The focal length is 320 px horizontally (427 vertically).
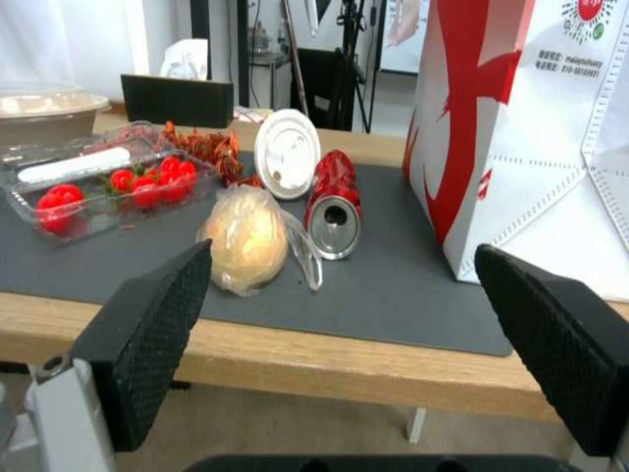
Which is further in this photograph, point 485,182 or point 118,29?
point 118,29

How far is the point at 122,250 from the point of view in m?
0.325

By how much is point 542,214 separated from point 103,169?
516mm

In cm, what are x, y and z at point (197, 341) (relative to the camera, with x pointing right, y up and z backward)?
(-9.0, -5.9, -23.9)

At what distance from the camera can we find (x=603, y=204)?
28.2 centimetres

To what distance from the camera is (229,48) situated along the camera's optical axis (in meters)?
1.261

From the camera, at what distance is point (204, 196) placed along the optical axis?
1.427 ft

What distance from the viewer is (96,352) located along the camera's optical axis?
2.78 inches

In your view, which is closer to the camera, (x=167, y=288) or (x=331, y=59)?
(x=167, y=288)

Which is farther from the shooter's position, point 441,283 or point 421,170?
point 421,170

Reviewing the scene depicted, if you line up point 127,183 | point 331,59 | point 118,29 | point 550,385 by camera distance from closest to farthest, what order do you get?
point 550,385
point 127,183
point 118,29
point 331,59

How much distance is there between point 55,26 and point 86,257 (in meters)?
0.750

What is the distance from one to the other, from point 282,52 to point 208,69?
1477 mm

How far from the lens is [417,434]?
1.043 metres

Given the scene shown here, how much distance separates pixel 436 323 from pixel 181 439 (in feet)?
3.286

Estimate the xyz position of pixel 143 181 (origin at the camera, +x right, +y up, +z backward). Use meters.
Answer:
(-0.208, 0.051, -0.381)

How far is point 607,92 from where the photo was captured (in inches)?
10.09

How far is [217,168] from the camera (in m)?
0.437

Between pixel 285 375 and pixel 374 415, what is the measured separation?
3.308 ft

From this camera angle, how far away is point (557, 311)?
0.274ft

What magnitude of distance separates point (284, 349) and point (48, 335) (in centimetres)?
17.7

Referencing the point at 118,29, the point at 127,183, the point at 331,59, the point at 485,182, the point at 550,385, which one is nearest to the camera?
the point at 550,385

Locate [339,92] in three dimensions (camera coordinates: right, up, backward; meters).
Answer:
(0.161, 0.779, -2.257)
